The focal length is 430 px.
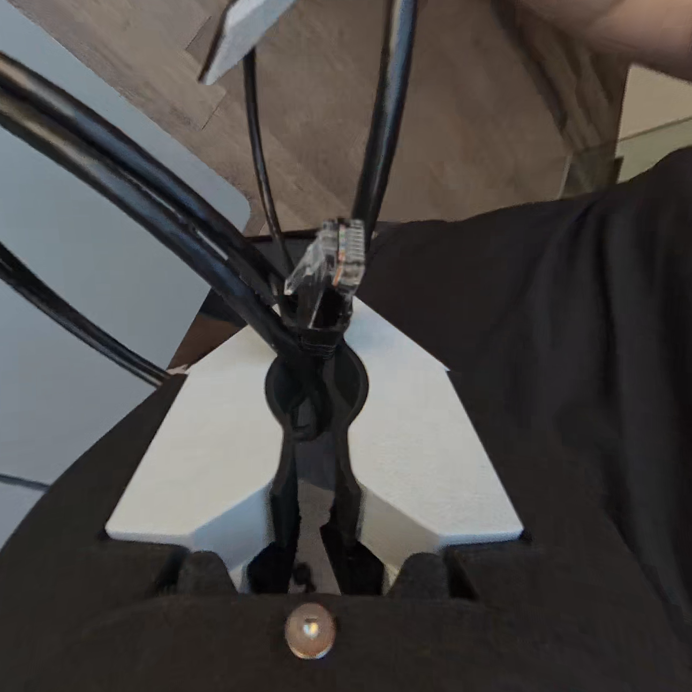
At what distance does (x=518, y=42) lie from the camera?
237.2 cm

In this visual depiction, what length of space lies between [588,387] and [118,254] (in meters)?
0.428

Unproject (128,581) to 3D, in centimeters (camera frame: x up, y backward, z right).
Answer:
(-3.2, -5.8, -3.0)

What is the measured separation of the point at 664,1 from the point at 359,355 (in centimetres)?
36.4

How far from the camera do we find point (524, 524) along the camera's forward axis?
6.8cm

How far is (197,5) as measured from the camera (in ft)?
3.971

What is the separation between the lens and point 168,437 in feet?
0.260

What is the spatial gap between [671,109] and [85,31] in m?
3.626

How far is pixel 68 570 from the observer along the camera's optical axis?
0.059 m

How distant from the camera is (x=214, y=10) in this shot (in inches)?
48.98

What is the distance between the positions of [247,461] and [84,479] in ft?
0.089

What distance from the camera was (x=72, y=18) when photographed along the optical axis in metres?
1.007

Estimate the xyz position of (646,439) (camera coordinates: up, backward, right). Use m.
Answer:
(-0.048, -0.239, 0.157)

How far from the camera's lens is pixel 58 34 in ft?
3.243

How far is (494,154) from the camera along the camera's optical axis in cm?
223.6

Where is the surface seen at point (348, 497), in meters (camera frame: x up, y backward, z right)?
(-0.025, -0.073, 0.000)
